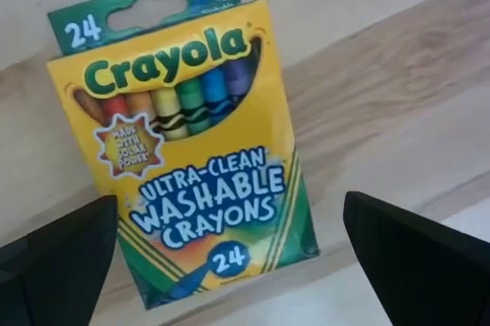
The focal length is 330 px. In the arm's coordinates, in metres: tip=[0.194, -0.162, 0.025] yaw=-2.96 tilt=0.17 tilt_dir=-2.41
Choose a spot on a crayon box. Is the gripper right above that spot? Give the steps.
Crayon box: at (189, 148)
Where the gripper would land: (227, 201)
Error right in the image ≈ -0.013 m
Error up in the image ≈ 0.020 m
Image right, in the arm's axes = (cos(yaw), sin(yaw)) = (cos(-2.96), sin(-2.96)) = (-0.984, -0.181)
Image up, in the arm's axes = (-sin(yaw), cos(yaw)) = (0.181, -0.984)
Move = error right × image right + error up × image up = -0.013 × (-0.984, -0.181) + 0.020 × (0.181, -0.984) = (0.016, -0.017) m
New position = tip + move = (0.194, -0.162) + (0.016, -0.017) = (0.210, -0.179) m
Length of the move = √(0.016² + (-0.017)²) = 0.023 m
Lined up (within 0.02 m)? 0.023 ≥ 0.02, so no
